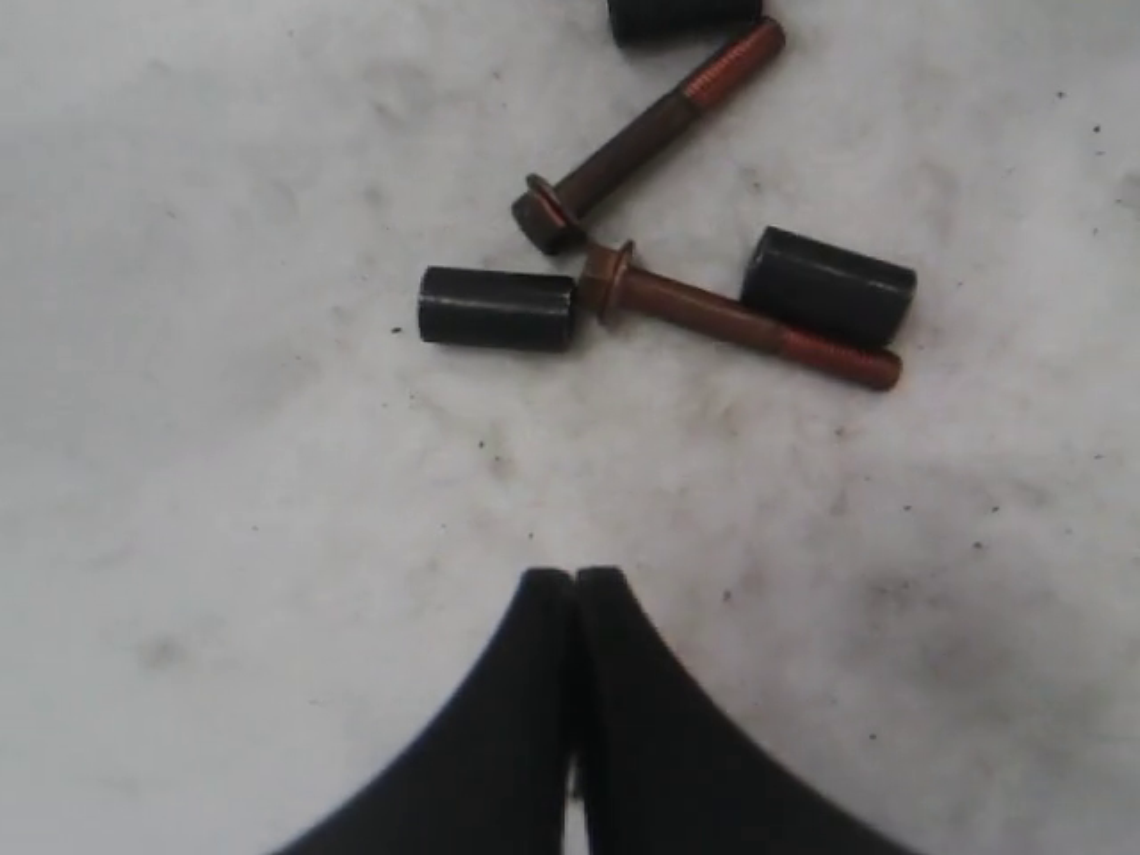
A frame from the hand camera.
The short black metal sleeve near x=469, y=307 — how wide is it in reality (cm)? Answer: 1.6 cm
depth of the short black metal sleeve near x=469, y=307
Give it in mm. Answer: 193 mm
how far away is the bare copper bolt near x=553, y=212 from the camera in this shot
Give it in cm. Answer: 19.4 cm
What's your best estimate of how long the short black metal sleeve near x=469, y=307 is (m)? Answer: 0.035 m
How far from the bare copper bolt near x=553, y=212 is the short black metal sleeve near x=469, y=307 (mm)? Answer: 28 mm
